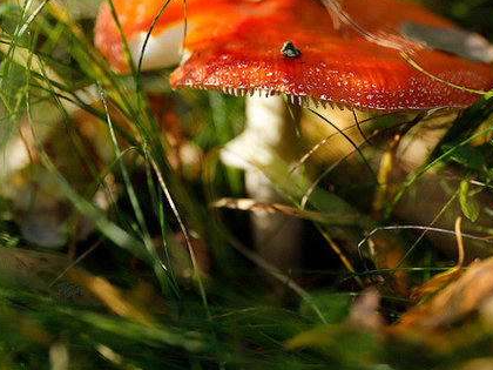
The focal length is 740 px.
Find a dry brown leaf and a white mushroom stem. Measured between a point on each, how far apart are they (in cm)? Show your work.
Dry brown leaf: pixel (486, 286), depth ≈ 16.6 cm
White mushroom stem: pixel (270, 176), depth ≈ 24.1 cm
Gap in the image plane ≈ 5.1 cm
Depth gap = 24.1 - 16.6 = 7.5 cm
Straight-line distance = √(gap in the image plane² + depth gap²) = √(5.1² + 7.5²) = 9.1 cm
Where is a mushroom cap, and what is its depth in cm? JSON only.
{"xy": [295, 40], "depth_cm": 21.4}
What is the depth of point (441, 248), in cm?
22.7
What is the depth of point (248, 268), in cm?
24.4
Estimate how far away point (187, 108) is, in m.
0.291
